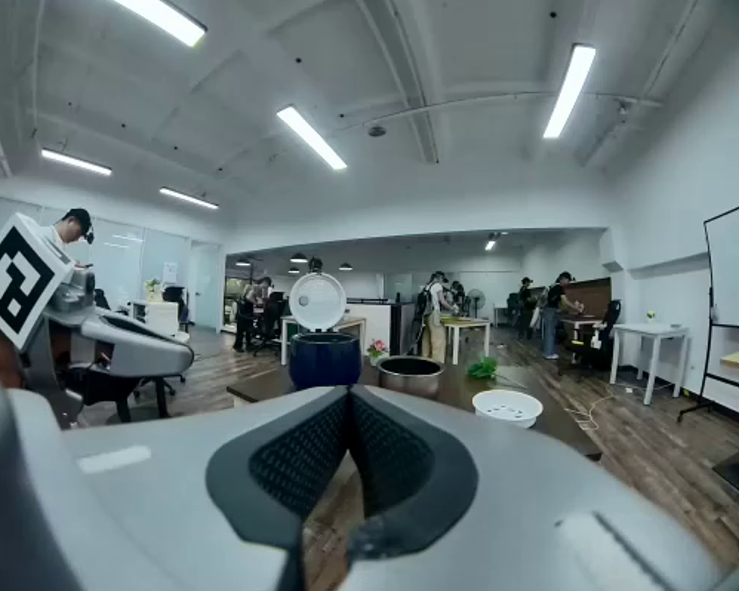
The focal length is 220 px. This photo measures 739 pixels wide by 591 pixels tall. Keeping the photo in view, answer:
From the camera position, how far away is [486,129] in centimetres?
245.7

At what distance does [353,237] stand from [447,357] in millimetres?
2658

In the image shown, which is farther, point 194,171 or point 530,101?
point 194,171

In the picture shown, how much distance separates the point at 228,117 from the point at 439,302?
429.0 cm

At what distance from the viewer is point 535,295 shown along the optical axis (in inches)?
195.11

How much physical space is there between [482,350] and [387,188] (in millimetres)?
3636

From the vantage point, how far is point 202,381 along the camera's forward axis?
2.224 metres

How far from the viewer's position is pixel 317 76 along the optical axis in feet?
6.127

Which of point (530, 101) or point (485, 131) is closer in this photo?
point (530, 101)

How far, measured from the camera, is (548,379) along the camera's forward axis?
98.71 inches

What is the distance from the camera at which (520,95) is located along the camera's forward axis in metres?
1.440

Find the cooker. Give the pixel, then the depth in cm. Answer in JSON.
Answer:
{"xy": [325, 359], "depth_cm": 75.7}

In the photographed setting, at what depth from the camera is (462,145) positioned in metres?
2.885

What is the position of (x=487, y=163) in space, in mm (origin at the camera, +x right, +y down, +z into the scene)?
(1916, -2041, 3006)

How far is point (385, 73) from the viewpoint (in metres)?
1.832

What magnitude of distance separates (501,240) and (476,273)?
3.496 feet

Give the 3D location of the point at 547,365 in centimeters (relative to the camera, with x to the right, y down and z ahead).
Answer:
(284.5, 114.9, 306.5)

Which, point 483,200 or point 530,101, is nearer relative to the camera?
point 530,101
